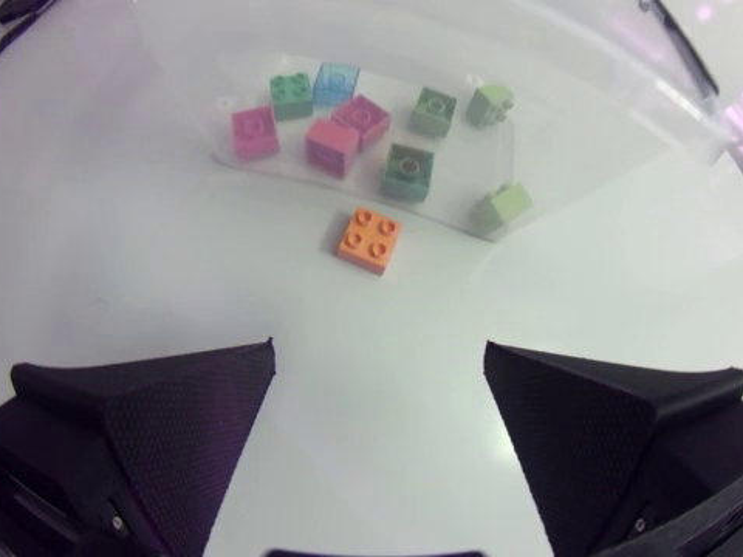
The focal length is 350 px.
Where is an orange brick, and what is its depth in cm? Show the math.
Location: (369, 240)
Endpoints: (355, 265), (378, 214)
Apparent size = √((378 - 355)² + (265 - 214)²) = 56 px
Physical size ≈ 3.5 cm
Distance from the camera = focal length × physical size / apparent size = 350 × 3.5 / 56 = 21.9 cm
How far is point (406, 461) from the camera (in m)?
0.194
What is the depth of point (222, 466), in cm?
7.0
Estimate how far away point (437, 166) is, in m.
0.185
